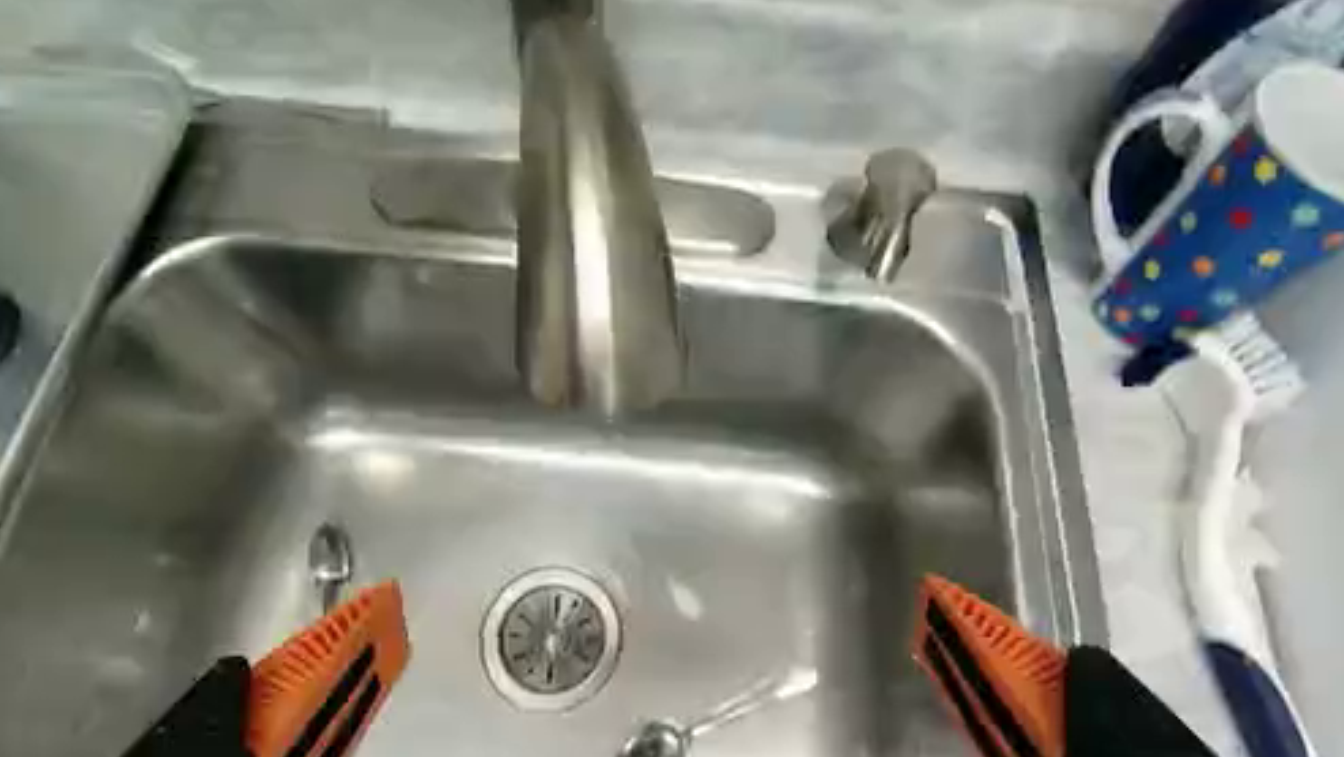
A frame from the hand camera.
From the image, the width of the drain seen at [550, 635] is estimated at 111 millimetres.
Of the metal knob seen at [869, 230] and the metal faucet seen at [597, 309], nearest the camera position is the metal faucet.
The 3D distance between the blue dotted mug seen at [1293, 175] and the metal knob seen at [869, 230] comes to 195 millimetres.
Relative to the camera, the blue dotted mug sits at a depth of 281 millimetres.
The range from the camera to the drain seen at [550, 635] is 535 millimetres.
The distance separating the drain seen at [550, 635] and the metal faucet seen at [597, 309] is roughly 412 millimetres.
